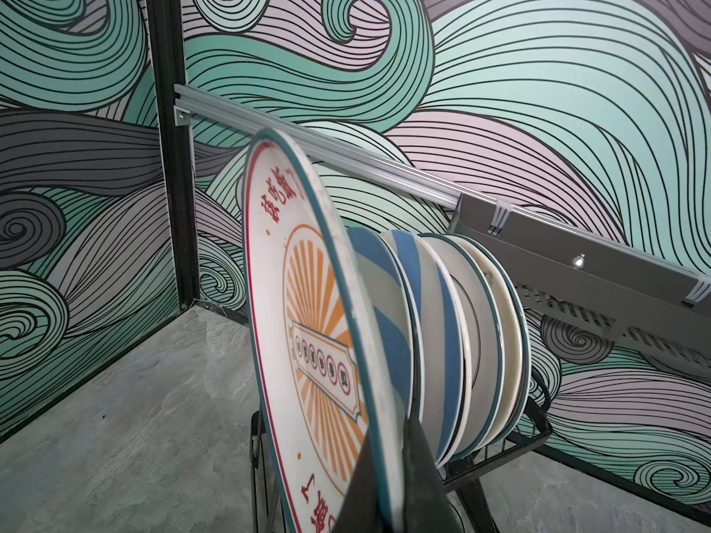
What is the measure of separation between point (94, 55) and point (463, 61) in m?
0.474

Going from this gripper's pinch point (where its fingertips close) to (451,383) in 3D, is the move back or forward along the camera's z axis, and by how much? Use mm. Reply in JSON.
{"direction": "forward", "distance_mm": 99}

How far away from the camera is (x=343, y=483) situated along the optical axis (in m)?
0.141

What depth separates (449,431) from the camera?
191 millimetres

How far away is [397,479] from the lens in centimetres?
6.2

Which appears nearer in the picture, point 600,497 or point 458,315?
point 458,315

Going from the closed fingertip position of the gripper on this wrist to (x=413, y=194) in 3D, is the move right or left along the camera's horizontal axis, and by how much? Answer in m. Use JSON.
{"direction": "right", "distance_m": 0.077}

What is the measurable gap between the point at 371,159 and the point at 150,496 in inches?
19.65

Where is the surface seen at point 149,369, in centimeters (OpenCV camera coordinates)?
(-34.0, 16.2, 55.4)

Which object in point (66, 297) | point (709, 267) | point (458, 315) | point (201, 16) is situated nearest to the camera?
point (458, 315)

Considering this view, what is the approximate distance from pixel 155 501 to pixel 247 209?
41.6cm

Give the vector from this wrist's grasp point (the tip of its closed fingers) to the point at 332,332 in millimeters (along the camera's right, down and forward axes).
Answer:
(-21, -22, 41)

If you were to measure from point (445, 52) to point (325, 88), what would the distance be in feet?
0.579

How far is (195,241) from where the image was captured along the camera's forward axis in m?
0.665

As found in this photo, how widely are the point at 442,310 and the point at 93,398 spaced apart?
557mm

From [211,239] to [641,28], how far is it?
0.733 metres

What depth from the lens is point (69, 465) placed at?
431 millimetres

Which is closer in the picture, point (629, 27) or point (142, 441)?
point (629, 27)

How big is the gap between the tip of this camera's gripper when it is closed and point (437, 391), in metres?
0.113

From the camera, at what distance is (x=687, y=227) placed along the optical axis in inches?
13.70

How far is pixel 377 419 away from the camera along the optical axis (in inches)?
2.53

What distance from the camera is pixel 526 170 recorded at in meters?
0.395

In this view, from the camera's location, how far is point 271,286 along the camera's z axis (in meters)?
0.197

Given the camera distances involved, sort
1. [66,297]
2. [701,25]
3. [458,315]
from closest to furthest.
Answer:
[458,315] → [701,25] → [66,297]

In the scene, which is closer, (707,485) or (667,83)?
(667,83)

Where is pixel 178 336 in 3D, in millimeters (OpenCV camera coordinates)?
(-327, 123, 617)

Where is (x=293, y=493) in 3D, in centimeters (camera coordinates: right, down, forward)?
(-3.4, 12.4, 18.3)
